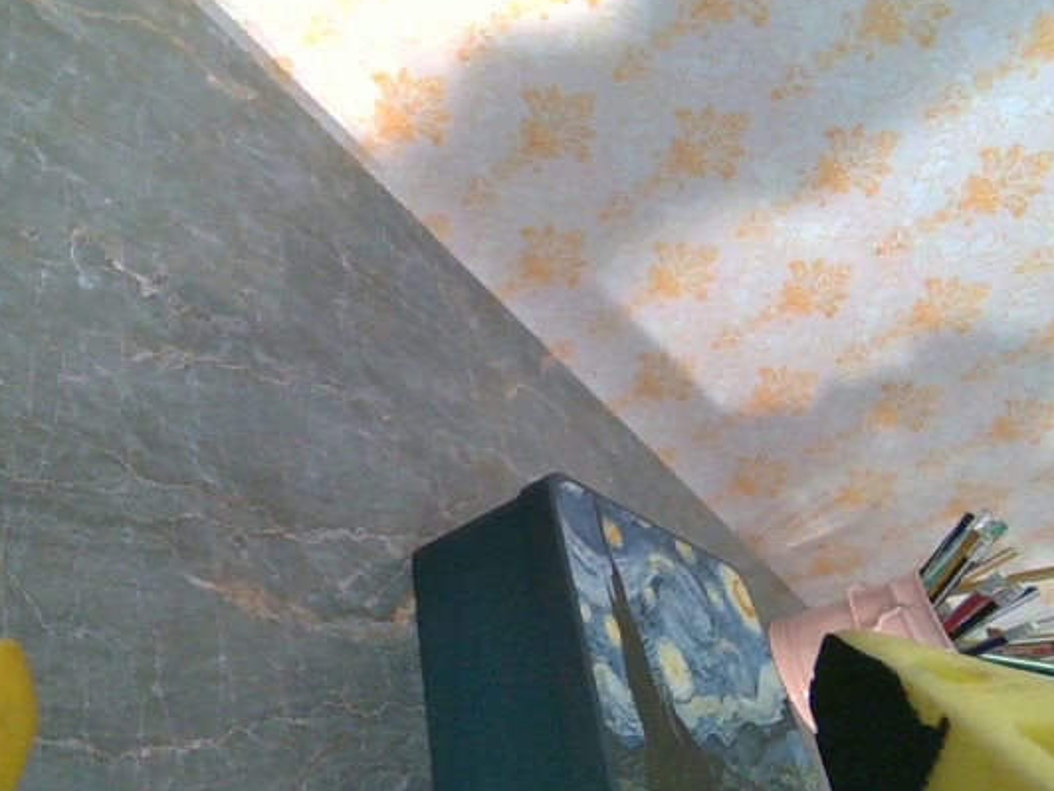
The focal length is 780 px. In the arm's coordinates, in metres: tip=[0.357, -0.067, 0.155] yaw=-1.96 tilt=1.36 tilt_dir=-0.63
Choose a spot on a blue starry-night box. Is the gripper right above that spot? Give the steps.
Blue starry-night box: pixel (609, 712)
Going straight down, the gripper lands: below the image
Error right in the image ≈ 0.159 m
Error up in the image ≈ 0.064 m
Image right, in the arm's axes = (cos(yaw), sin(yaw)) = (cos(-1.96), sin(-1.96)) = (-0.379, -0.925)
Image up, in the arm's axes = (-sin(yaw), cos(yaw)) = (0.925, -0.379)
Move = error right × image right + error up × image up = 0.159 × (-0.379, -0.925) + 0.064 × (0.925, -0.379) = (-0.001, -0.171) m
Goal = tip + move = (0.357, -0.067) + (-0.001, -0.171) = (0.356, -0.238) m
Distance to move = √((-0.001)² + (-0.171)²) = 0.171 m
Lined up (within 0.02 m)? 0.171 ≥ 0.02, so no
